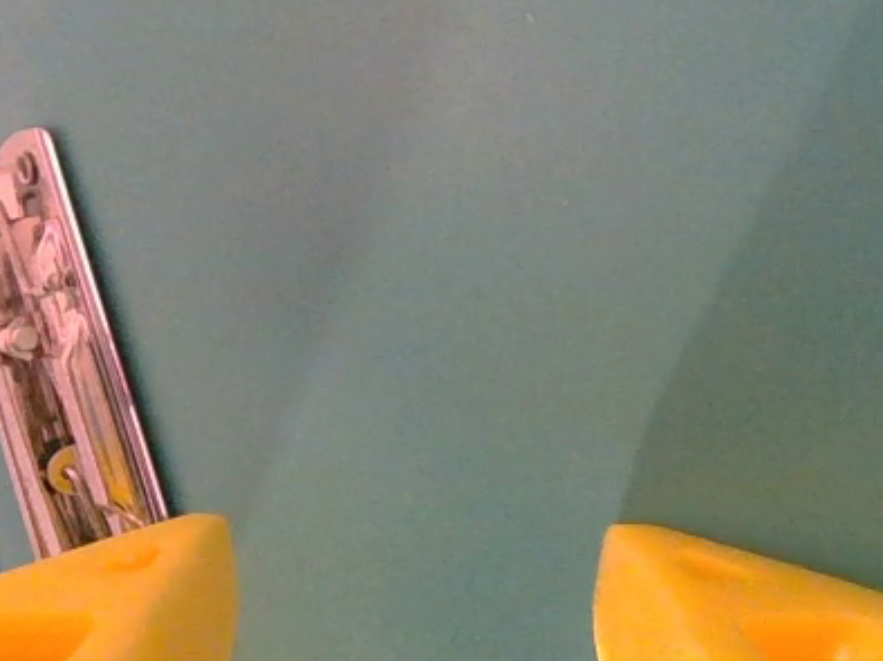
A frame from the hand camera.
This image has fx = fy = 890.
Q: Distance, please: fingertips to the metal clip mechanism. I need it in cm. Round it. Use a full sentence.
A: The straight-line distance between the gripper tips and the metal clip mechanism is 8 cm.
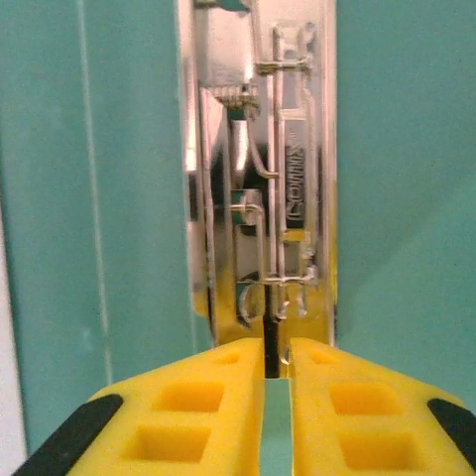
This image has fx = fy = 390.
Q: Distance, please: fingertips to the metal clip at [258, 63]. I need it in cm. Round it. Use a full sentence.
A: The straight-line distance between the gripper tips and the metal clip is 7 cm.
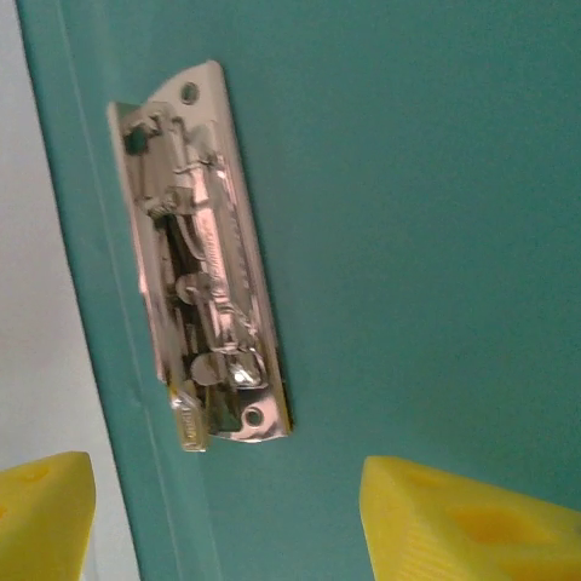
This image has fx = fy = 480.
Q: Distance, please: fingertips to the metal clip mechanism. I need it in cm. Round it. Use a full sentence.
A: The straight-line distance between the gripper tips and the metal clip mechanism is 5 cm.
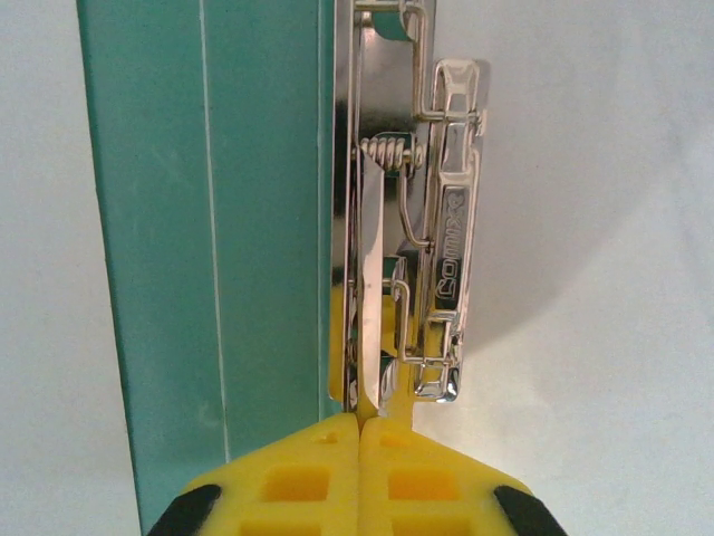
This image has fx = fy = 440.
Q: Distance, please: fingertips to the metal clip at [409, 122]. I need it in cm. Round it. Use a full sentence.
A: The straight-line distance between the gripper tips and the metal clip is 7 cm.
